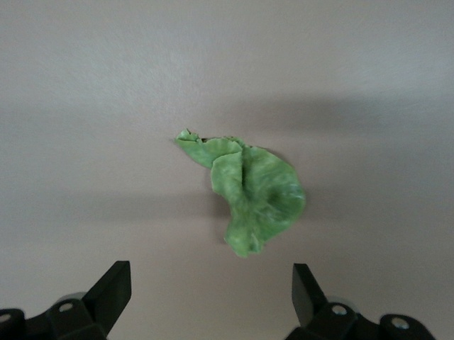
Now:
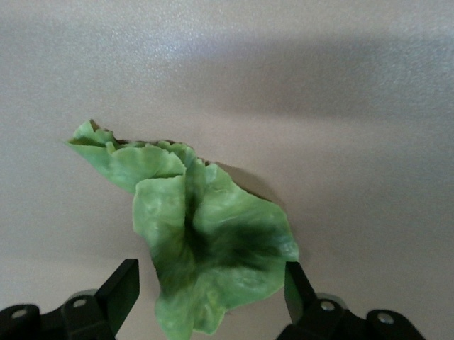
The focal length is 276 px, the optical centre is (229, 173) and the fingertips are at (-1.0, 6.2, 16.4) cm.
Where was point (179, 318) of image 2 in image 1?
[242, 236]
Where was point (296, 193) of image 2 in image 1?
[300, 159]
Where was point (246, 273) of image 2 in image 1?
[275, 212]
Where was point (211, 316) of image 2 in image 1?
[256, 242]
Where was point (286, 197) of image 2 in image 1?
[294, 162]
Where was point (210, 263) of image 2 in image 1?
[255, 206]
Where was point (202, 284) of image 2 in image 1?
[251, 220]
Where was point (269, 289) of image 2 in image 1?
[289, 221]
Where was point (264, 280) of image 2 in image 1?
[286, 216]
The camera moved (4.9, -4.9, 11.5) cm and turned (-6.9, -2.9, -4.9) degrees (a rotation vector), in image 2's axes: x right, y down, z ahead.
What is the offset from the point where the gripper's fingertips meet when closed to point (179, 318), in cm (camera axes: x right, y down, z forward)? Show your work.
Same point in image 1: (242, 236)
Lens distortion: small
Corrected for the turn = (242, 236) rotated by (6.9, 2.9, 4.9) degrees = (252, 203)
Shift in y = 203 - 318 = -115 px
Pixels from centre = 203 - 173 = 30 px
Depth = (focal length · move down - pixels from centre · move ahead) / shift = (276 · (-4.9) - 30 · 11.5) / (-115) = (-1352.4 - 345) / (-115) = -1697.4 / (-115) = 14.8 cm
Right of the camera = (x - centre x) · depth / focal length = (179 - 229) · 14.8 / 276 = -2.7 cm
Down from the camera = (y - centre y) · depth / focal length = (318 - 173) · 14.8 / 276 = 7.8 cm
From the fingertips = (right, down, depth) - fingertips = (-2.7, 7.8, 14.8) - (-1.0, 6.2, 16.4) = (-1.7, 1.6, -1.6) cm
Would the fingertips close on that exact spot? maybe
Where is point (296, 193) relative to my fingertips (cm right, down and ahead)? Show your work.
Same point in image 1: (300, 159)
Lens distortion: small
Corrected for the turn = (300, 159) rotated by (6.9, 2.9, 4.9) degrees = (318, 132)
Shift in y = 132 - 193 = -61 px
Pixels from centre = 132 - 173 = -41 px
Depth = (focal length · move down - pixels from centre · move ahead) / shift = (276 · (-4.9) - (-41) · 11.5) / (-61) = (-1352.4 - (-471.5)) / (-61) = -880.9 / (-61) = 14.4 cm
Right of the camera = (x - centre x) · depth / focal length = (296 - 229) · 14.4 / 276 = 3.5 cm
Down from the camera = (y - centre y) · depth / focal length = (193 - 173) · 14.4 / 276 = 1.0 cm
From the fingertips = (right, down, depth) - fingertips = (3.5, 1.0, 14.4) - (-1.0, 6.2, 16.4) = (4.5, -5.2, -2.0) cm
Would the fingertips close on that exact spot? no
